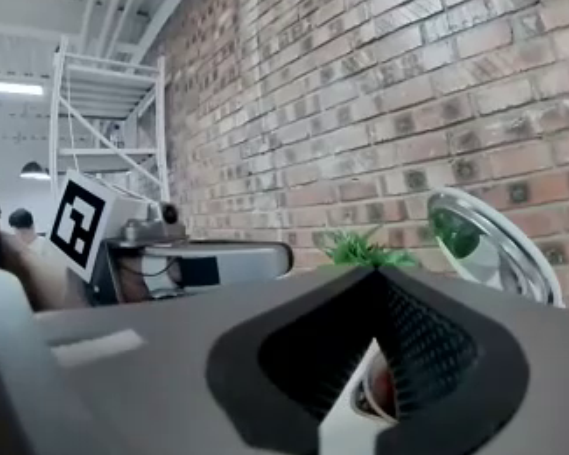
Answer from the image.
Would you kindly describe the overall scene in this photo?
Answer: The photo shows an indoor space seen from a low, wide-angle view, with a dark gripper-like part in the foreground. A brick wall fills much of the background, with some greenery and a shiny, silver-rimmed round object in front of it. On the left are a pale shelving rack, a hanging lamp and part of a person's head.
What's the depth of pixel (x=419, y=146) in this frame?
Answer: approximately 466 mm
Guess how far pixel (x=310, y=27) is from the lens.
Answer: approximately 605 mm
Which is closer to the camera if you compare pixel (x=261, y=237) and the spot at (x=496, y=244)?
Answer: the spot at (x=496, y=244)
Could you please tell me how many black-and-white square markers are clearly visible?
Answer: One marker
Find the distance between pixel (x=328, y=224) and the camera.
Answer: approximately 715 mm
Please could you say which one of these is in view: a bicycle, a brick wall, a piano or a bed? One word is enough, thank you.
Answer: Wall
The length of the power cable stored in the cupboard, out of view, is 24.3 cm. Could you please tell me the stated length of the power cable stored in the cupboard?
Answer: 24.3 cm
